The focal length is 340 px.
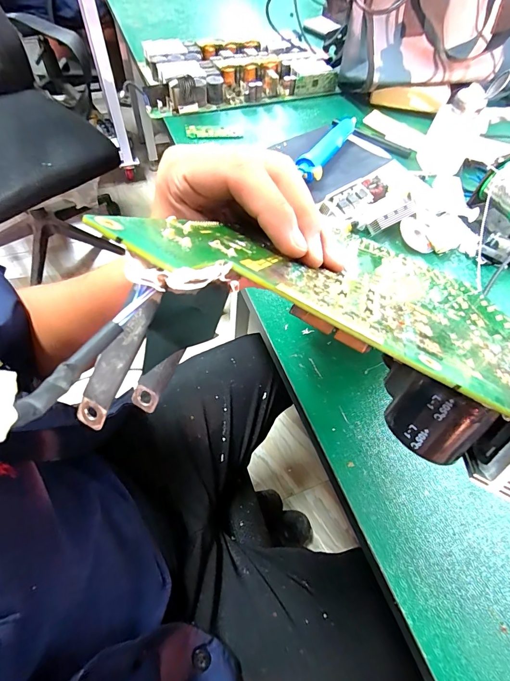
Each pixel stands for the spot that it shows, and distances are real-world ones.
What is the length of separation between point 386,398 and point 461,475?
0.085 m

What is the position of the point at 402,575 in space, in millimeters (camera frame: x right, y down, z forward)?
(107, 171, 249)

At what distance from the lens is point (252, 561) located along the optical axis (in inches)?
17.91

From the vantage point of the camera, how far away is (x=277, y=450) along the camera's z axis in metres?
1.046

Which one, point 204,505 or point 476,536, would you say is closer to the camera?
point 476,536

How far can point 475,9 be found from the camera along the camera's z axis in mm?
574

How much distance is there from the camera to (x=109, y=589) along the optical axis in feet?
0.872

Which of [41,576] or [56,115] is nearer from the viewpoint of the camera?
[41,576]

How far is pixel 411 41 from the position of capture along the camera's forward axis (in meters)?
0.598

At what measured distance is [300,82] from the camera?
62.4 centimetres

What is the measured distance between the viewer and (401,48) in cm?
59.6

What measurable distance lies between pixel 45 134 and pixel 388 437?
1.434 m

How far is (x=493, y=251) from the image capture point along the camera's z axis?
0.423 metres

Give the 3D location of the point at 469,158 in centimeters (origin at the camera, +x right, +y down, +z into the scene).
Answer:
(33.5, -28.4, 53.4)

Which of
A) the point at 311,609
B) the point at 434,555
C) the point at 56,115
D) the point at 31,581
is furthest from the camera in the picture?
the point at 56,115

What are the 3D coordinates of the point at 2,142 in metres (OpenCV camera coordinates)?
(-0.825, -0.647, 1.119)

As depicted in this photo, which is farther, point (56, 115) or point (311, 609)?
point (56, 115)

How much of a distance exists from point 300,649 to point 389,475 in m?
0.253

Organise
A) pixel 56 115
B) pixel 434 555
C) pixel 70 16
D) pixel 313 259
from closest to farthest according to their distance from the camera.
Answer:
pixel 313 259 → pixel 434 555 → pixel 56 115 → pixel 70 16

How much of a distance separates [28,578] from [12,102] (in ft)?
4.748

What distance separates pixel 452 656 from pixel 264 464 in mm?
812

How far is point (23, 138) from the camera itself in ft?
3.742

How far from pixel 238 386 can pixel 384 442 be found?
0.293 meters
